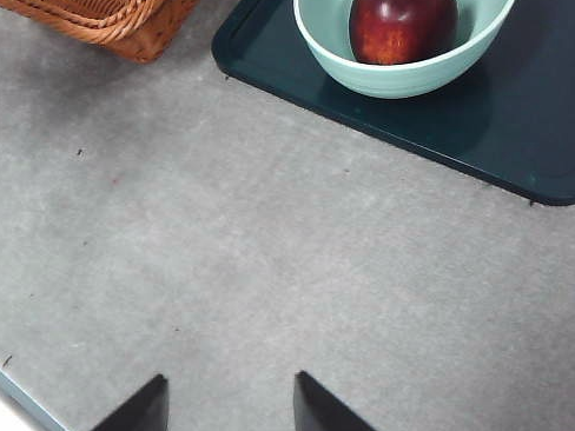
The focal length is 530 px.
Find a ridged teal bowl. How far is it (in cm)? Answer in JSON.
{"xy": [396, 79], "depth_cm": 28.3}
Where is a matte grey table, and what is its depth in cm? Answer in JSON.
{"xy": [197, 278], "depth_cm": 33.0}
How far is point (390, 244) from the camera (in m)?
0.30
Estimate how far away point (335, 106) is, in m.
0.34
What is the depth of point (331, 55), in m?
0.29
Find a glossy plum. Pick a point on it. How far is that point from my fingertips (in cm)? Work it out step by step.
Where the fingertips would meet: pixel (232, 390), depth ≈ 12.3 cm
Glossy plum: pixel (402, 21), depth ≈ 29.2 cm
Forward = object depth − fingertip depth = 29.2 − 12.3 = 16.9 cm
Right of the fingertips ≈ 9.4 cm
Down from the fingertips ≈ -16.2 cm
Total distance = √(forward² + right² + down²) = √(16.9² + 9.4² + (-16.2)²) = 25.2 cm
